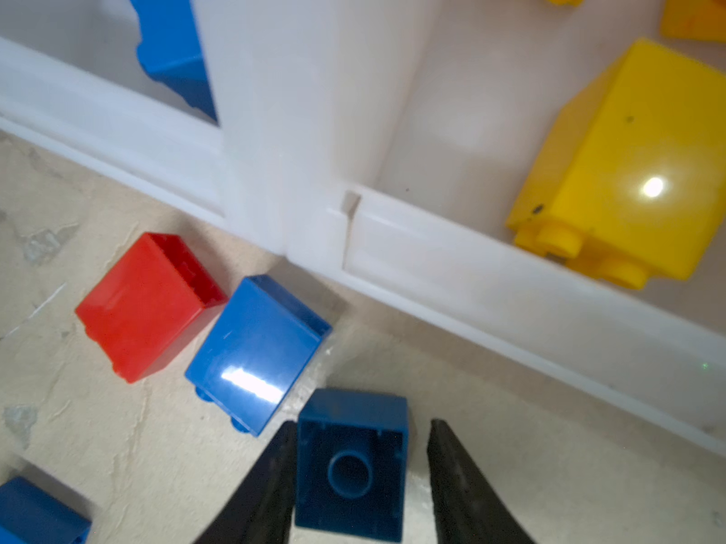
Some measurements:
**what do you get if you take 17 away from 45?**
45 minus 17 is 28.

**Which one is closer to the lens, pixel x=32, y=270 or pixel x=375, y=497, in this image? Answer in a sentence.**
For pixel x=32, y=270 versus pixel x=375, y=497, closer to the camera is pixel x=375, y=497.

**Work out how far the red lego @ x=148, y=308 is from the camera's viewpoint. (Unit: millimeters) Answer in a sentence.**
The distance between the camera and the red lego @ x=148, y=308 comes out to 105 mm.

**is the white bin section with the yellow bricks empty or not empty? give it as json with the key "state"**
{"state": "not empty"}

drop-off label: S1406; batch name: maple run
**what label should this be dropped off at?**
label S1406

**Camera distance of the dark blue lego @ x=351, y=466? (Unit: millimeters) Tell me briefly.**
The depth of the dark blue lego @ x=351, y=466 is 95 mm.

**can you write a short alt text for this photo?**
red and blue toy bricks on a pale surface beside white bins that hold more bricks.

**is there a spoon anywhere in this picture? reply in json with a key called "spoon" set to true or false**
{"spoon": false}

